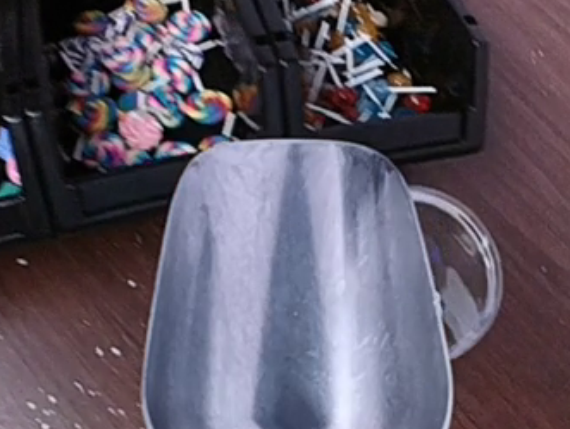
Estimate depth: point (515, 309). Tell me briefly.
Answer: Along the camera's viewing axis, point (515, 309) is 359 millimetres out.
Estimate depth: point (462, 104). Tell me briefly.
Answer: Along the camera's viewing axis, point (462, 104) is 333 millimetres out.
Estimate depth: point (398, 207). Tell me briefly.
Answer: Along the camera's viewing axis, point (398, 207) is 134 millimetres out.
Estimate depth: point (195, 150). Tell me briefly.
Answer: Along the camera's viewing axis, point (195, 150) is 337 millimetres out.
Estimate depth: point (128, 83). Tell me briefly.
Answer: Along the camera's viewing axis, point (128, 83) is 335 millimetres out.
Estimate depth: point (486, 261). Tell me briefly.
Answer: Along the camera's viewing axis, point (486, 261) is 269 millimetres out.
